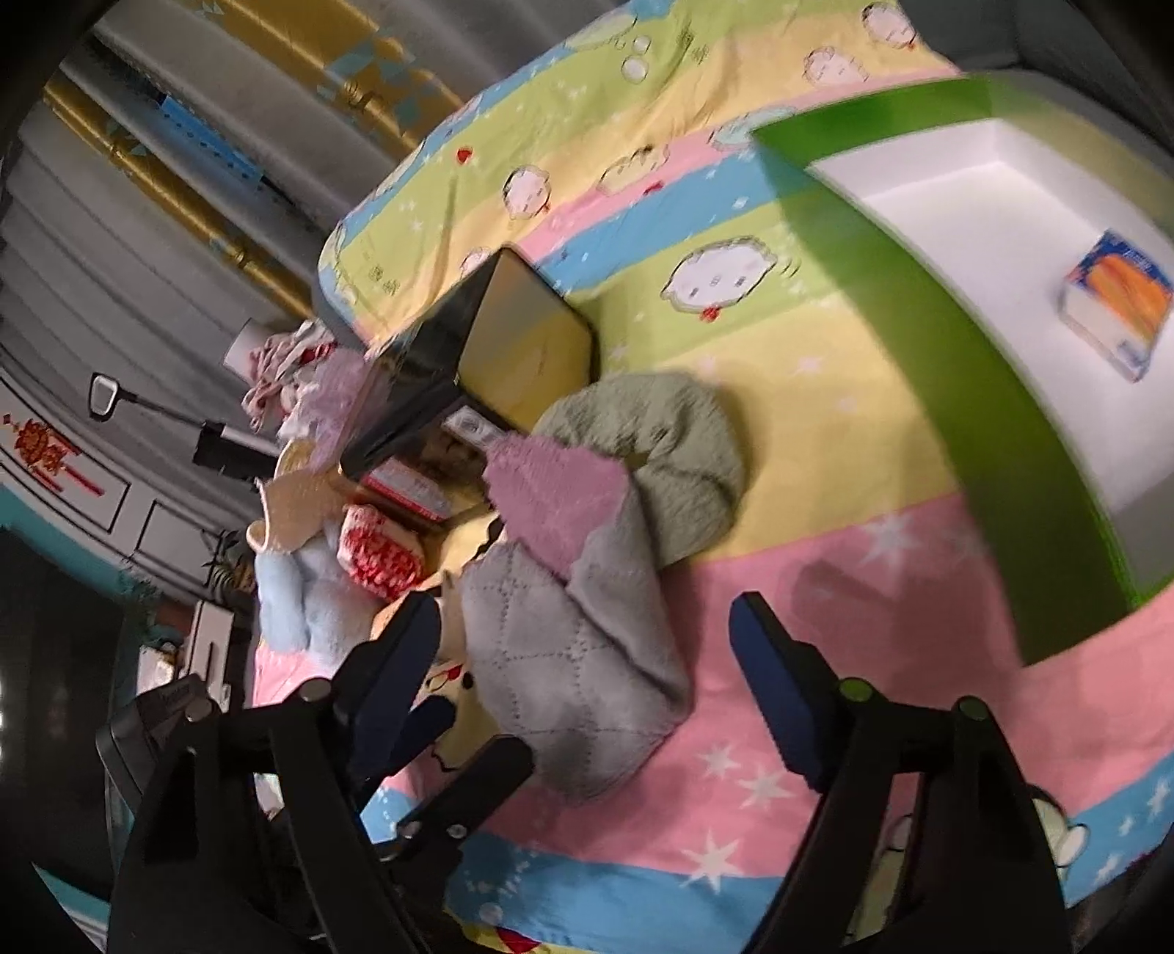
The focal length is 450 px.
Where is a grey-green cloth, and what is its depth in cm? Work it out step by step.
Location: (661, 441)
Edges: (596, 382), (733, 523)
Apparent size = sqrt((733 - 596)**2 + (523 - 382)**2) = 197 px
True size ~ 8.0 cm
Depth = focal length * true size / apparent size = 450 * 8.0 / 197 = 18.3 cm
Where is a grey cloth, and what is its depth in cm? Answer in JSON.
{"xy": [580, 646], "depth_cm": 15.9}
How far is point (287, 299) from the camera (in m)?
0.999
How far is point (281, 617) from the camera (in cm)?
22.7
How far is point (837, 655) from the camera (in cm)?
12.4
